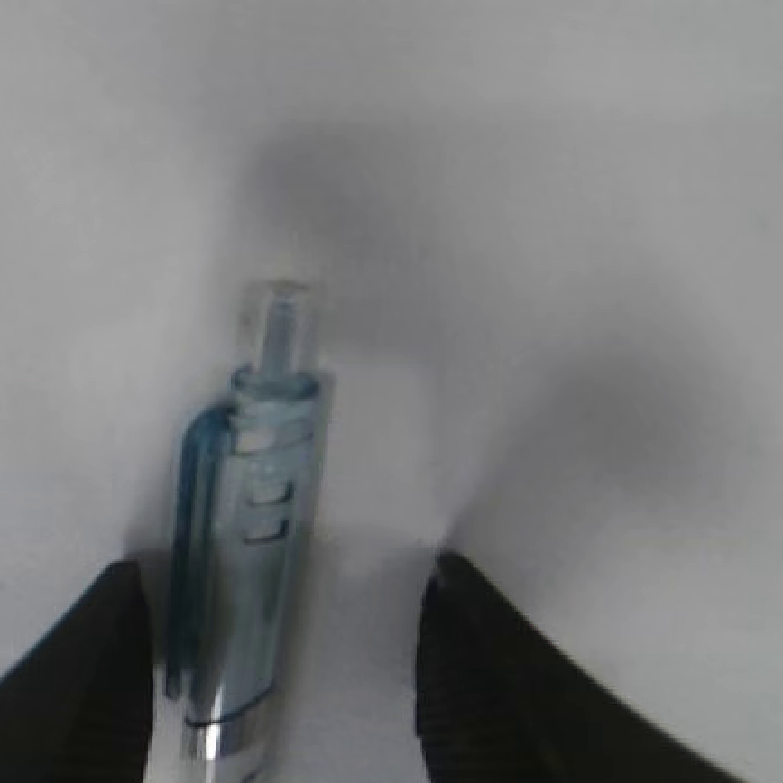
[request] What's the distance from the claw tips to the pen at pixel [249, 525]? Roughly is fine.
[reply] roughly 2 cm
